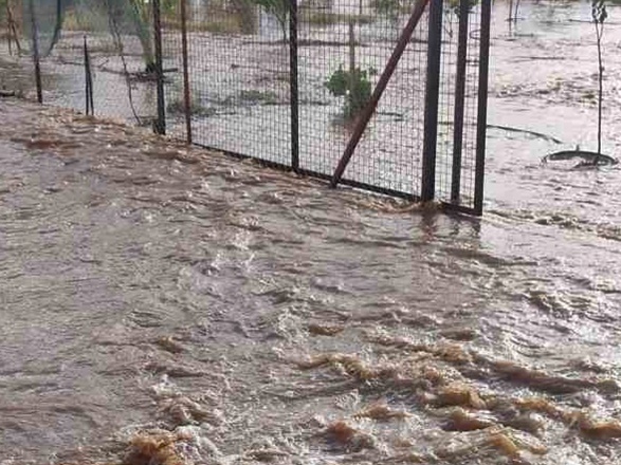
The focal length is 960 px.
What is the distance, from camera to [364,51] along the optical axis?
17.7m

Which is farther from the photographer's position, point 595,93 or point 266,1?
point 595,93

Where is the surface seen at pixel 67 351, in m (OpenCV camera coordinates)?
(-1.23, 0.60, 4.94)

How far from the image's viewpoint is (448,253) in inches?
254

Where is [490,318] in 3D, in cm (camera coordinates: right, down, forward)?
(100, 48, 526)

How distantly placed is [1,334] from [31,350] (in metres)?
0.30

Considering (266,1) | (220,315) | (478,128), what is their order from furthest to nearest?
1. (266,1)
2. (478,128)
3. (220,315)

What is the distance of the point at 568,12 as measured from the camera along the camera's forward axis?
111 feet

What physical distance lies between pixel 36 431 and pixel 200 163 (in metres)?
5.19

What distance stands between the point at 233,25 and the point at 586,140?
170 inches

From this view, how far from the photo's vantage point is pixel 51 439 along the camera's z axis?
13.5 feet

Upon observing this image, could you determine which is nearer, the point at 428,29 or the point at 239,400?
the point at 239,400

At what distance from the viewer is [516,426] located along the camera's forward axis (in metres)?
4.11

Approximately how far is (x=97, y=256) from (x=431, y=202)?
2654mm

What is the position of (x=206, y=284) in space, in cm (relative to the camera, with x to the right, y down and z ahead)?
(-63, 32, 589)

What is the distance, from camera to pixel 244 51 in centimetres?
1444

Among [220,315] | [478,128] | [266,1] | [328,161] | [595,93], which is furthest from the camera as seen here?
[595,93]

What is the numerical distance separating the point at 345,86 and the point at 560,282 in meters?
7.57

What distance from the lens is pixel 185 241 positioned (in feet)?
22.3

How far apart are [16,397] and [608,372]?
9.14ft

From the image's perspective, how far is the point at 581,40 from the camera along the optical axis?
23517mm

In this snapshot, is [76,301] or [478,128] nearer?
[76,301]

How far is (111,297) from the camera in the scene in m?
5.69
